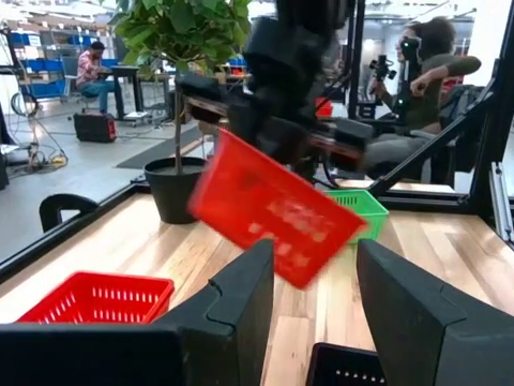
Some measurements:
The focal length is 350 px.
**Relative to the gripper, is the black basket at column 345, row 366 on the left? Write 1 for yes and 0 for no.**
0

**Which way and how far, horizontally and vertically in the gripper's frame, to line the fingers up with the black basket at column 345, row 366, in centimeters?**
right: 4.2 centimeters / down: 20.8 centimeters

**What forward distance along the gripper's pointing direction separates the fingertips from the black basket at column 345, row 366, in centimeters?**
15.6 centimeters

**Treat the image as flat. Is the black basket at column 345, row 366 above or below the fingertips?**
below

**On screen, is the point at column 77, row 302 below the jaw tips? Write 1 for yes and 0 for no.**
1

